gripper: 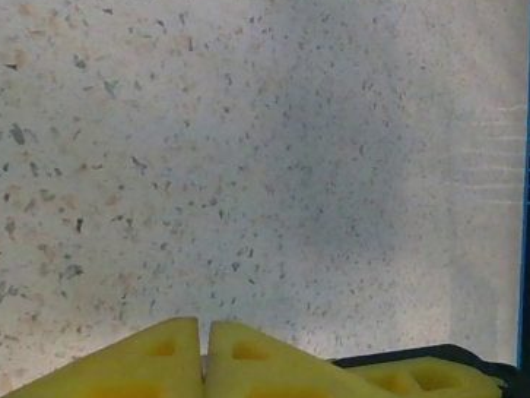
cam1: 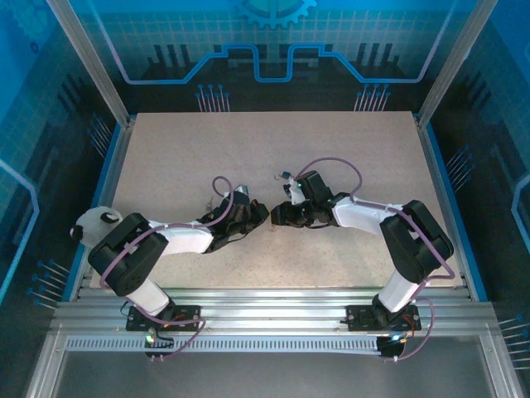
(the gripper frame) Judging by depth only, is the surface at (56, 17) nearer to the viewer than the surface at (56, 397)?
no
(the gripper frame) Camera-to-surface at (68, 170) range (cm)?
That's 14.1 centimeters.
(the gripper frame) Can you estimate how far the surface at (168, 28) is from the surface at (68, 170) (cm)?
Around 5.7 centimeters, point to point.
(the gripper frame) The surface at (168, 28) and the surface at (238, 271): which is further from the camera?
Farther: the surface at (238, 271)
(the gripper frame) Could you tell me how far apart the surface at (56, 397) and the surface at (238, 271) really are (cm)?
~14.0 centimeters
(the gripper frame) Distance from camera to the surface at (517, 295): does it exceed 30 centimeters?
yes
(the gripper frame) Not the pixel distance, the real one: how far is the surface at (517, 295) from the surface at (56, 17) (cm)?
About 55.6 centimeters, straight-line.
